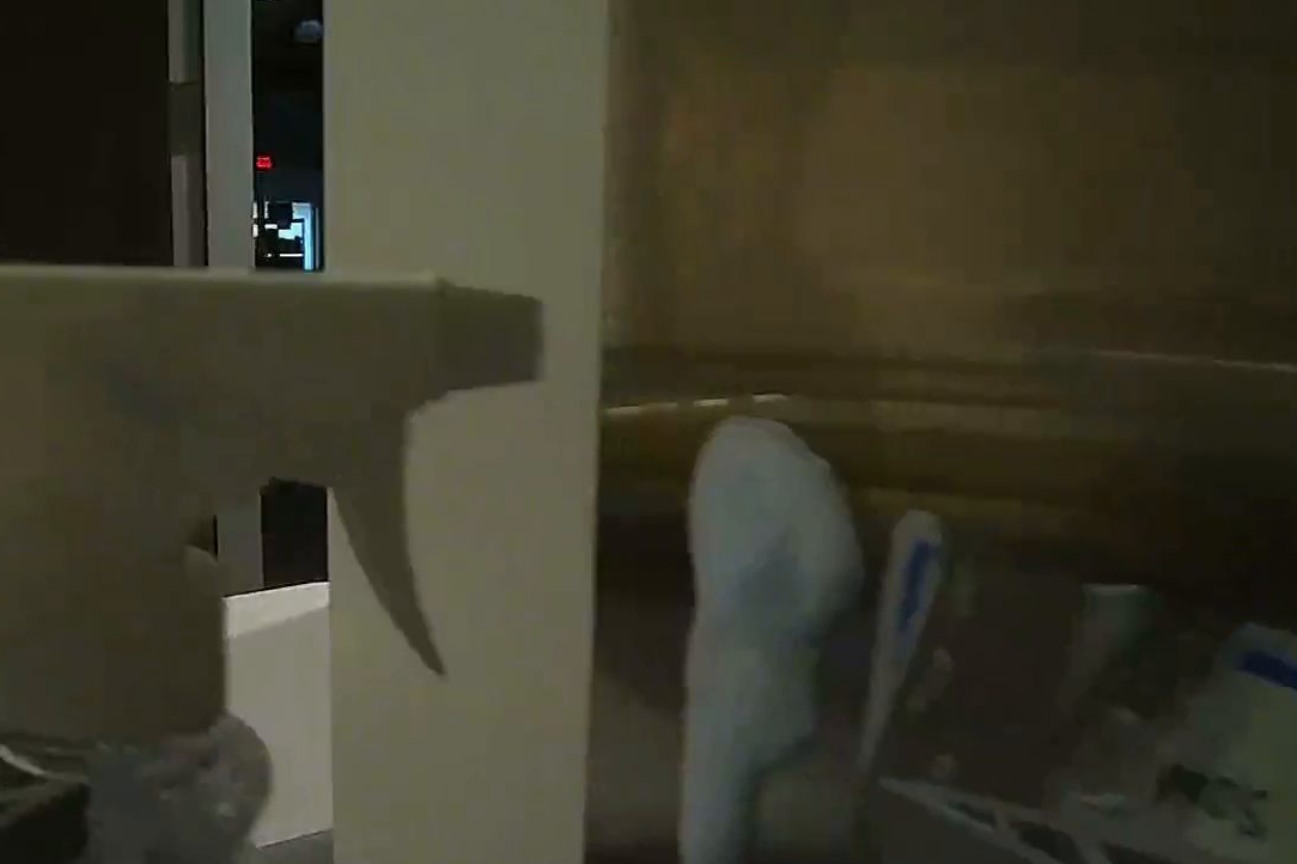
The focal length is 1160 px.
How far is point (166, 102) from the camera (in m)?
1.74
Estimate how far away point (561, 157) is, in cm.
32.9
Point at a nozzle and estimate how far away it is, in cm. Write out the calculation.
Position in the image: (133, 406)
Endpoints: (134, 744), (152, 268)
Size in the image = √((152 - 134)² + (744 - 268)²) = 476 px
True size ≈ 6.4 cm
Distance from the camera = focal length · true size / size in the image = 1160 · 6.4 / 476 = 15.6 cm
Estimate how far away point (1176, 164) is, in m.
0.13
